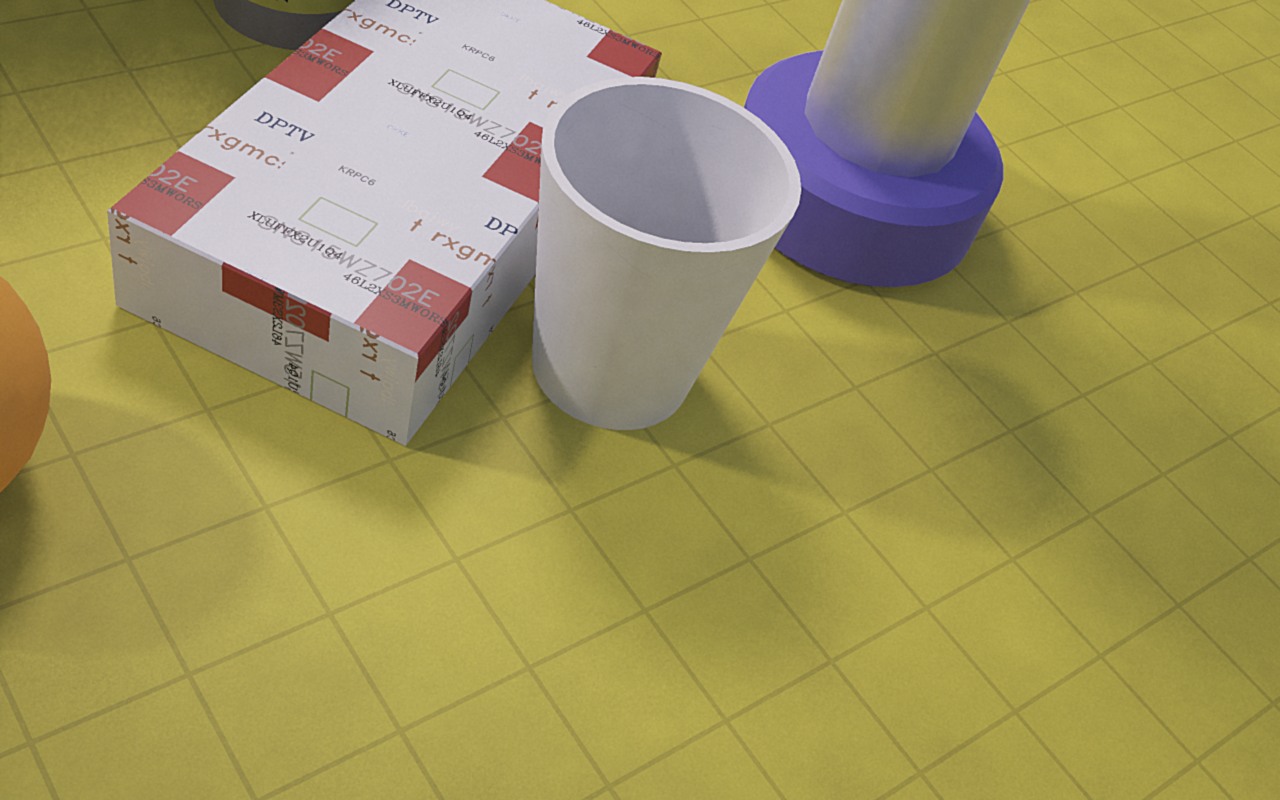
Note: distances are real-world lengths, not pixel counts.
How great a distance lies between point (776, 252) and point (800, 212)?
0.074 ft

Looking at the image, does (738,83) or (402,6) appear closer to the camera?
(402,6)

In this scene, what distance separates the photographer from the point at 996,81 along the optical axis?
55.9cm

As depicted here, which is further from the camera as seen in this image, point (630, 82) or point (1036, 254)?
point (1036, 254)

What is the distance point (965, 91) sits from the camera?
0.423 m

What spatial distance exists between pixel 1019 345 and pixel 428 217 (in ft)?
0.658

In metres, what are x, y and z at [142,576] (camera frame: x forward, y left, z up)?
(0.332, 0.119, -0.042)

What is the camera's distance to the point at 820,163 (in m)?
0.439

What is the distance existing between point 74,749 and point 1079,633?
258 mm

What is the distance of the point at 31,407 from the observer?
31.1cm

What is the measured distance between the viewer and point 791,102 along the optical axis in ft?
1.500

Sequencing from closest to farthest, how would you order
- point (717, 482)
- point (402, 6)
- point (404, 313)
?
point (404, 313), point (717, 482), point (402, 6)

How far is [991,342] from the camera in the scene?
45.4 cm

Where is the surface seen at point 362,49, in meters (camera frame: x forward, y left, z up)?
(0.423, 0.085, 0.107)

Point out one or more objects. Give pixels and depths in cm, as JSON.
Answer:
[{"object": "cup", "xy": [630, 284], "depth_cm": 34.1}]

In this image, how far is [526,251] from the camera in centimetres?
40.4

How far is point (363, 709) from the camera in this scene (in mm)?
321
